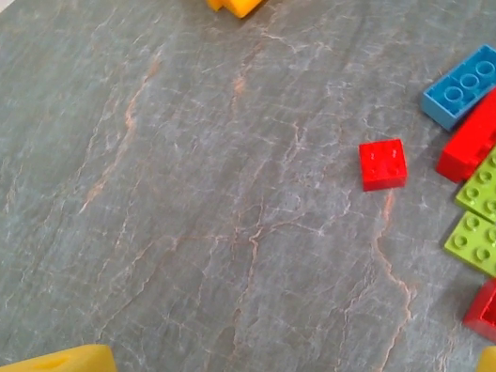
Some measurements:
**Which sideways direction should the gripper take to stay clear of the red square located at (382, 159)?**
Left

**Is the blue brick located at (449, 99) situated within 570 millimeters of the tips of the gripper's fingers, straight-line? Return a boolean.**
True

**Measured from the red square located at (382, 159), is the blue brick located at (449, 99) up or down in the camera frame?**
Up

